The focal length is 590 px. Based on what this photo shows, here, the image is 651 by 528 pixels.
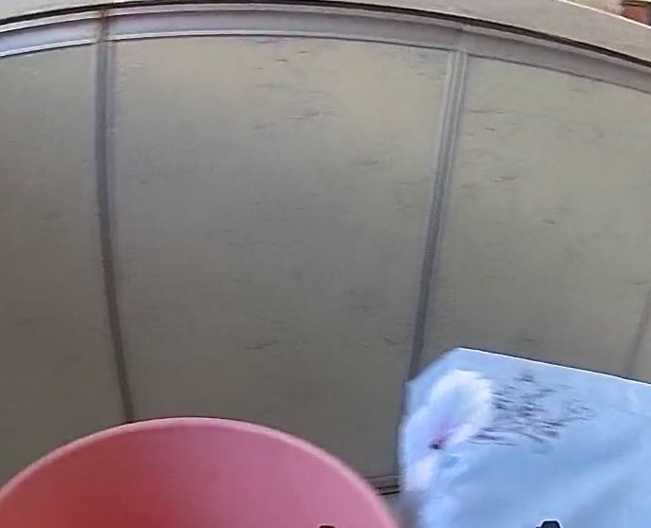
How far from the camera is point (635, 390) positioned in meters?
0.361

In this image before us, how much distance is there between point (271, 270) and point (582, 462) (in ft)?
1.533

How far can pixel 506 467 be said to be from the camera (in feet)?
0.960

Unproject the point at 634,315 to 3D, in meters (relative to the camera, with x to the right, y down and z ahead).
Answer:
(0.489, 0.068, 0.841)

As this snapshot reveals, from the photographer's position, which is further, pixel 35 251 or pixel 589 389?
pixel 35 251

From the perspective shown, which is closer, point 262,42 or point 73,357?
point 262,42

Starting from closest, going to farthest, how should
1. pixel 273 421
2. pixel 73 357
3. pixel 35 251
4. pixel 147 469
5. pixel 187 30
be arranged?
pixel 147 469 < pixel 187 30 < pixel 35 251 < pixel 73 357 < pixel 273 421

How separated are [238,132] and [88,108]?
0.170 m

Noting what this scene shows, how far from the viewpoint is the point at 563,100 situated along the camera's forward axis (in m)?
0.684

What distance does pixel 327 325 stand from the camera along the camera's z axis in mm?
744

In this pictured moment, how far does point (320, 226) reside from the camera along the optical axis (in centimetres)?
69.3

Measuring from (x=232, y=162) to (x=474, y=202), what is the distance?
29.9cm

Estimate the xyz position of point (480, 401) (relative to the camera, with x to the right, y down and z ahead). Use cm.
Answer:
(9.5, 8.4, 34.2)

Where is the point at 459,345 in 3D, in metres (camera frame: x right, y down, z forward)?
(0.187, 0.113, 0.796)

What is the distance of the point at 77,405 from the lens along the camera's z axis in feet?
2.322

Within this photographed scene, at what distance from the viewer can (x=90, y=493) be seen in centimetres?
30.3

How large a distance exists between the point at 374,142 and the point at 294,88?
0.370 ft

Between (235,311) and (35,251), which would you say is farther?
(235,311)

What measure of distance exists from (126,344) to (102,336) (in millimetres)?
32

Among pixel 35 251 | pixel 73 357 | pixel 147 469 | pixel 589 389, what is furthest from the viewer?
pixel 73 357

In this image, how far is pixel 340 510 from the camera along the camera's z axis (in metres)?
0.282

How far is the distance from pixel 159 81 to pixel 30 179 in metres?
0.176

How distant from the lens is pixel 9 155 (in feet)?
1.916
